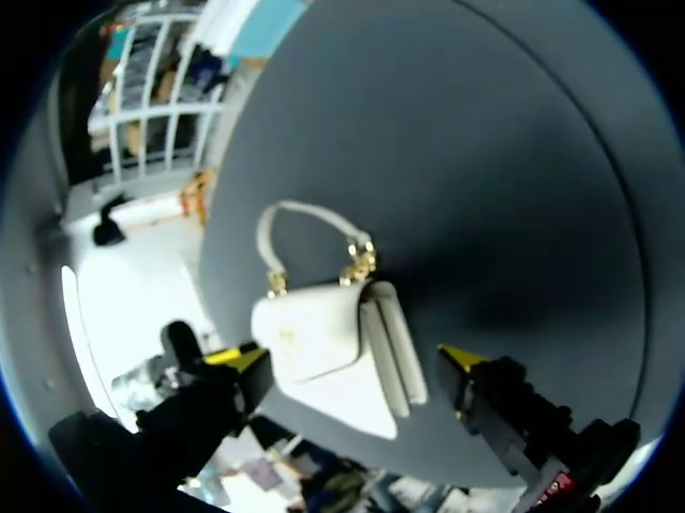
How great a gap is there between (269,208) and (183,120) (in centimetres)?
380.6

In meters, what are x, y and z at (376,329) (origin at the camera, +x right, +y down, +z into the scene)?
(0.017, 0.049, 0.172)

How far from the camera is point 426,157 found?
0.141 m

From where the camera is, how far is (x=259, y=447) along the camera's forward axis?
1506mm

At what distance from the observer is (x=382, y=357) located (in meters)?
0.173

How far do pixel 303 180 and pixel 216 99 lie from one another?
3.075 m

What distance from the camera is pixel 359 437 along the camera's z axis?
312 mm

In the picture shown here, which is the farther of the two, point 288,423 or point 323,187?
point 288,423

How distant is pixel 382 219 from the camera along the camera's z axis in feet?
0.587

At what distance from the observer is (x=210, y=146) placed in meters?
2.431

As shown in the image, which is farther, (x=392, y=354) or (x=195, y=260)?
(x=195, y=260)

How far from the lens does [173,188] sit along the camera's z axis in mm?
2497

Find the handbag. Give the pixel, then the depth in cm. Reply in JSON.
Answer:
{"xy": [322, 332], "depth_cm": 17.5}

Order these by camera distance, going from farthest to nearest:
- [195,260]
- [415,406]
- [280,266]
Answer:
1. [195,260]
2. [280,266]
3. [415,406]

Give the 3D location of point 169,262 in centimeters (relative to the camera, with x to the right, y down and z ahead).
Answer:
(-230.6, -5.4, 217.4)

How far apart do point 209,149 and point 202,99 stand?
2.616 feet

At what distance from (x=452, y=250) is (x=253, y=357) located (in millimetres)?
138

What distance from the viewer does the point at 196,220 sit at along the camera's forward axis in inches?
105.87
